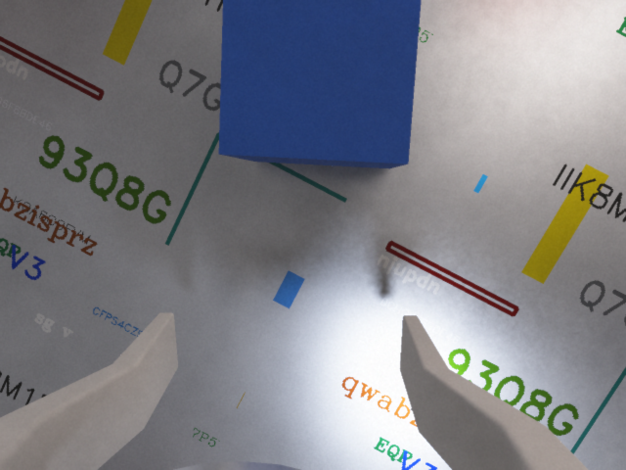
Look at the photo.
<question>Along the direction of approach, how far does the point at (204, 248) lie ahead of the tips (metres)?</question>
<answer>About 0.042 m, forward only.</answer>
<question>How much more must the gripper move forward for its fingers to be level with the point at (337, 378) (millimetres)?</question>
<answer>Looks like 31 mm.</answer>
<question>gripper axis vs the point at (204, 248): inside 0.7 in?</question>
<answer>Nope</answer>
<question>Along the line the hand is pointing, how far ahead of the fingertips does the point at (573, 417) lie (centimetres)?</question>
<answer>2.4 cm in the pointing direction.</answer>
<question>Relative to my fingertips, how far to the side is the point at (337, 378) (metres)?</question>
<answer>That's 0.018 m right.</answer>
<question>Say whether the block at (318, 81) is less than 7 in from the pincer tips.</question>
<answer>Yep</answer>
